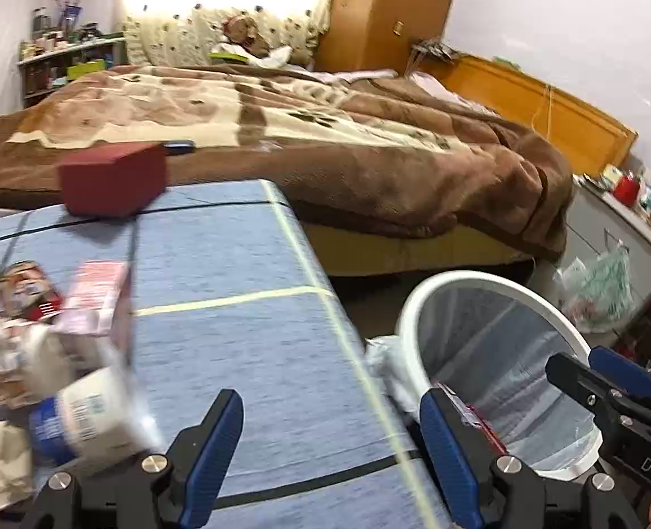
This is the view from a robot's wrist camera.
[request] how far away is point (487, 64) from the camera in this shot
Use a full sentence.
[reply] Point (487, 64) lies at roughly 1.449 metres from the camera.
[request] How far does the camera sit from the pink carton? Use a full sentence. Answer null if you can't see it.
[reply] The depth of the pink carton is 0.183 metres.
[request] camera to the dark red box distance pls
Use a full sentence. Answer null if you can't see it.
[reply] From the viewpoint of this photo, the dark red box is 0.293 metres away.
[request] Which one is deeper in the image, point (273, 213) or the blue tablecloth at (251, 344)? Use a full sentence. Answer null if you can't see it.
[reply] Of the blue tablecloth at (251, 344) and point (273, 213), the more distant from the viewpoint is point (273, 213).
